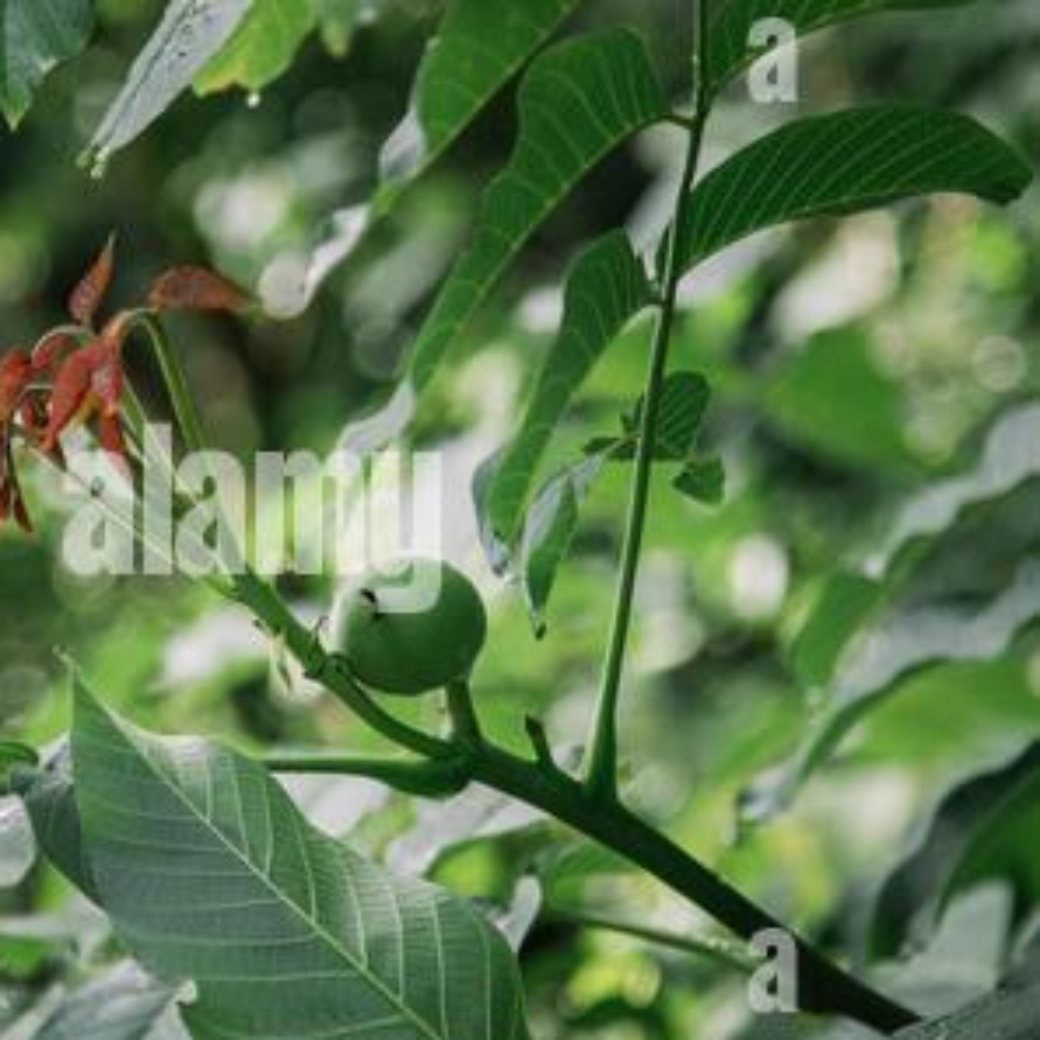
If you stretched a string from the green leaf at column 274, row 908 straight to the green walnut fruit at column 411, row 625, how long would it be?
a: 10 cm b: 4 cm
a
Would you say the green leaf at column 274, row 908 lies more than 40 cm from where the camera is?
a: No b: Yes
b
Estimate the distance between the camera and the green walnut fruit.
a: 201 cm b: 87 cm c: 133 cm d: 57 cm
b
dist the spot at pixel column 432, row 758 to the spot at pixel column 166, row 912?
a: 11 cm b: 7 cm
a
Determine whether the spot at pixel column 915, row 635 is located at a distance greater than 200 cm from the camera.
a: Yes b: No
b
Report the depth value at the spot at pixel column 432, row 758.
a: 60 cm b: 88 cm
b
